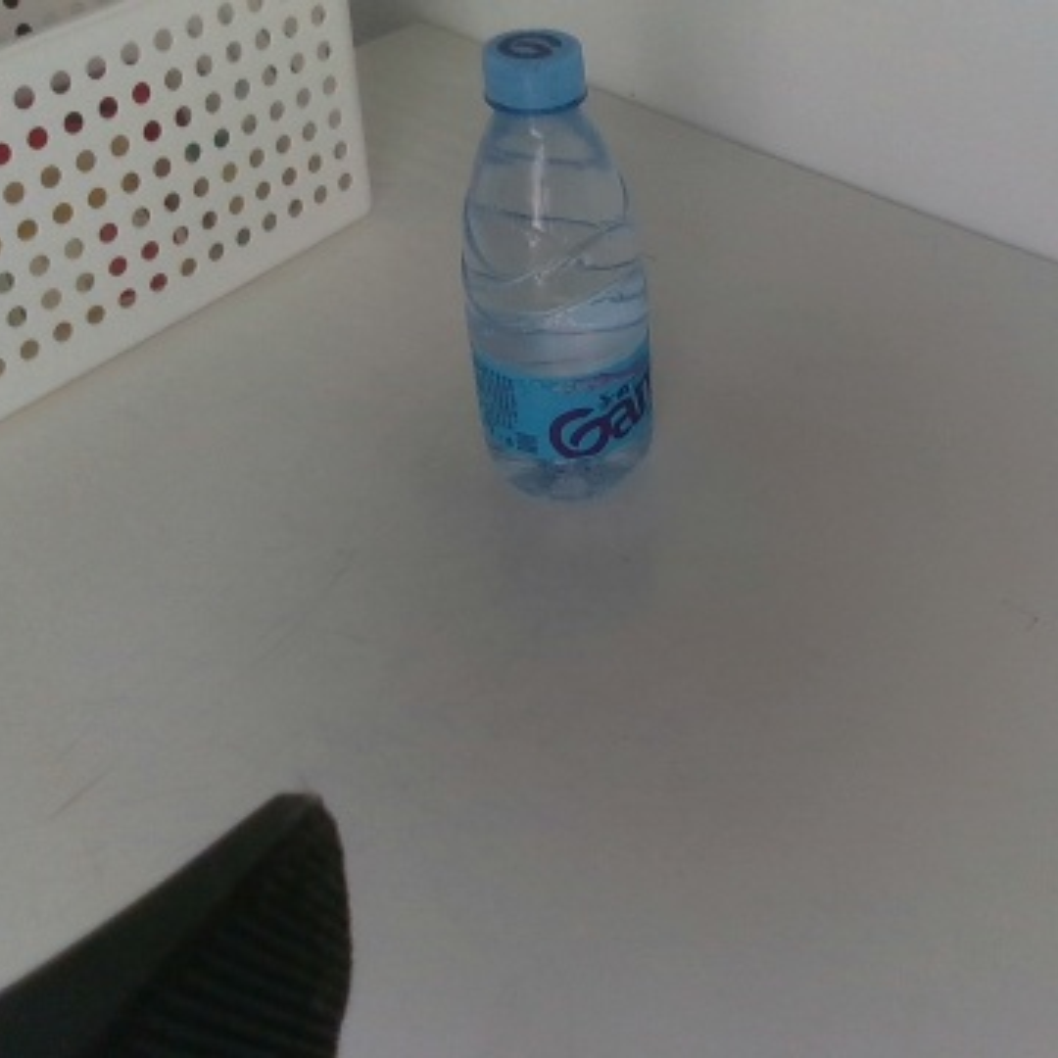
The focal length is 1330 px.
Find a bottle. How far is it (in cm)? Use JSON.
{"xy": [548, 260], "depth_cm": 43.8}
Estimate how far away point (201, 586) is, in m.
0.48
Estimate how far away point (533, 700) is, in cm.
43.8
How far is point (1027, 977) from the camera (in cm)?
36.5
